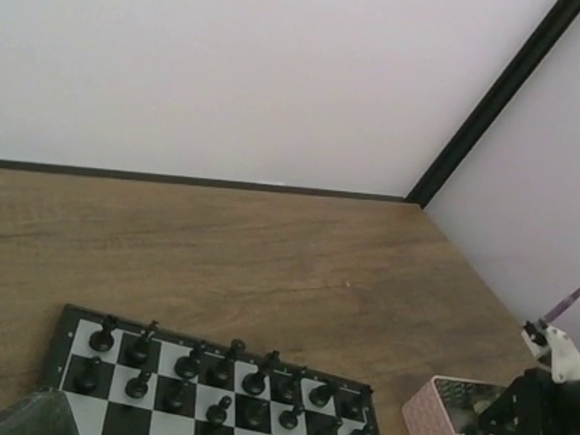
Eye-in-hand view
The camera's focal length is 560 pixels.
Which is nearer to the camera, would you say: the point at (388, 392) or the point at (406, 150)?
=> point at (388, 392)
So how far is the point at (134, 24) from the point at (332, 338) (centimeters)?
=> 36.8
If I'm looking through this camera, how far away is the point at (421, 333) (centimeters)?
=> 67.0
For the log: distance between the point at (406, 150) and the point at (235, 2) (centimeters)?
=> 43.1
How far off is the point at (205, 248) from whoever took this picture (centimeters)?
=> 59.6
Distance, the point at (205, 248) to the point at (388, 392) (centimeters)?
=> 24.0
